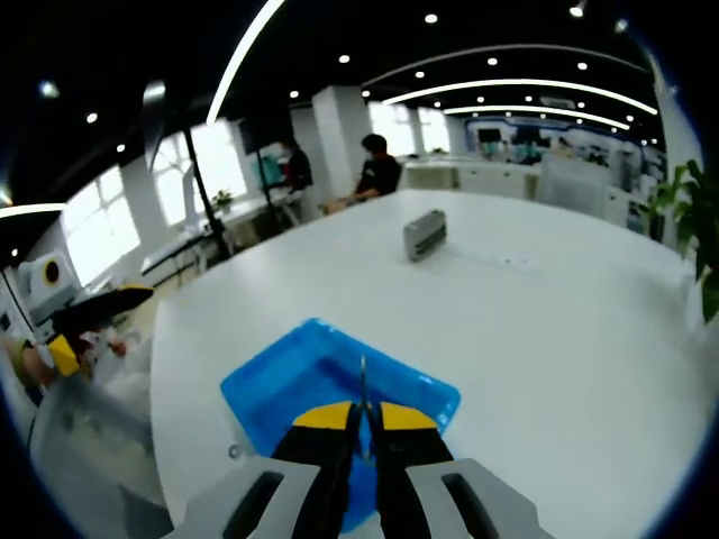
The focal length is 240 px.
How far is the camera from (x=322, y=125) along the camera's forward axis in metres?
3.29

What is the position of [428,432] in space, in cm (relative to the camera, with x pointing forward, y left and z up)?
(7.1, -2.3, -5.2)

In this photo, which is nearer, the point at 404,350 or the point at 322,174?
the point at 404,350

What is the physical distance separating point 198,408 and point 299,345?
160 mm

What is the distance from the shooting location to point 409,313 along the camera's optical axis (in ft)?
1.00

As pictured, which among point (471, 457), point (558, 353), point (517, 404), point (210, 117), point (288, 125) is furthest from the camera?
point (210, 117)

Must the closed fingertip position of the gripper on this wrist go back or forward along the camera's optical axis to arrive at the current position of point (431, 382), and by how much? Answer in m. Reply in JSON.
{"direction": "forward", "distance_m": 0.024}

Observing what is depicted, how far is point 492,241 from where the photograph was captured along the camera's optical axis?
448mm

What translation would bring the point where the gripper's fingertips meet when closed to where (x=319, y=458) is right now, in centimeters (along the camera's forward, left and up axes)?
(-6.9, 1.7, 1.1)

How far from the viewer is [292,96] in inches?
122.55

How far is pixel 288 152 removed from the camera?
2087 millimetres

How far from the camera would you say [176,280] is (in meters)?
3.12

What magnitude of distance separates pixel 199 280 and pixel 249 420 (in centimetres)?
59.3

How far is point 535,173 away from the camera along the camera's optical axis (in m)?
1.75

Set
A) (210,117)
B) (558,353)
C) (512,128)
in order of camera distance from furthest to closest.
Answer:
1. (512,128)
2. (210,117)
3. (558,353)

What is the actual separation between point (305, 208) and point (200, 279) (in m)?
1.83

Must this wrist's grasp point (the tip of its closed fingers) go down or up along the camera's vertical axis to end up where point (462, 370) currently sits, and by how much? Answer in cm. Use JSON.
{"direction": "down", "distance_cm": 2.2}

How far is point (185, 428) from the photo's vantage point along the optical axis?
0.18 metres

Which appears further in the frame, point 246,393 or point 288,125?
point 288,125

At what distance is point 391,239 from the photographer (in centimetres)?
54.1

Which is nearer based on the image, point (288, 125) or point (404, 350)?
point (404, 350)

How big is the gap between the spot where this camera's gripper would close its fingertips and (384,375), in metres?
0.06

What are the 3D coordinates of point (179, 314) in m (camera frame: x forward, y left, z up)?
(0.421, 0.418, -0.066)

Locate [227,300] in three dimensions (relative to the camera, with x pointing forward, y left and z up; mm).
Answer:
(430, 277, -30)

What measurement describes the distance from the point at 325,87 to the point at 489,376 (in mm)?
4439

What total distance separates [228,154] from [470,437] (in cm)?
457.0

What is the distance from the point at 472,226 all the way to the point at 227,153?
4288mm
